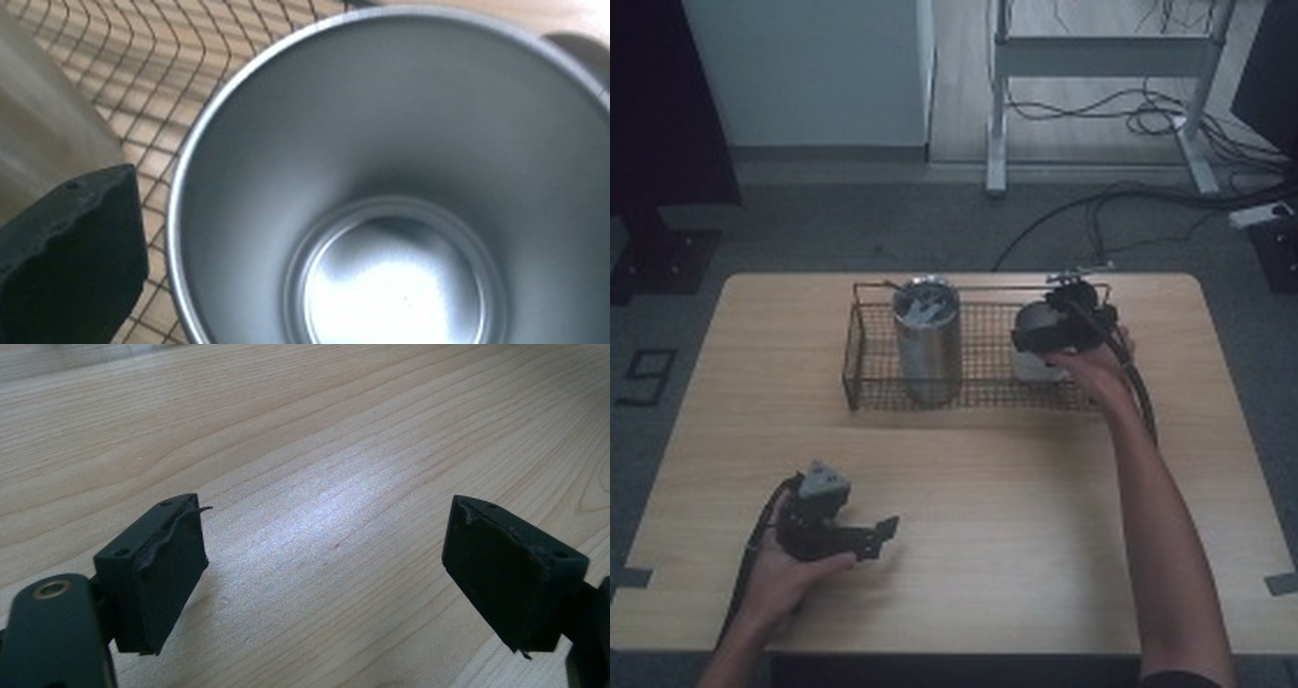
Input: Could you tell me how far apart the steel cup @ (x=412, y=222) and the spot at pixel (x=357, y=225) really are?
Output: about 14 millimetres
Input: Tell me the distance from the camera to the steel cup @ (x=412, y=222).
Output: about 125 millimetres
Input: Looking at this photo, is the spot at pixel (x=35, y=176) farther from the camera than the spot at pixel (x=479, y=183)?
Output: yes
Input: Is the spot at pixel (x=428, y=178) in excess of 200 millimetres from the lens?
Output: no
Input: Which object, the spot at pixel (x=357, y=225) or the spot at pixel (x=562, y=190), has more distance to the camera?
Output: the spot at pixel (x=357, y=225)
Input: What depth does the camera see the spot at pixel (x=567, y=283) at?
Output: about 91 millimetres
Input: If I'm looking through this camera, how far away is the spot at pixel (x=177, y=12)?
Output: about 254 millimetres
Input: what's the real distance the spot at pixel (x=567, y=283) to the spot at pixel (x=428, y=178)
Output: about 37 millimetres
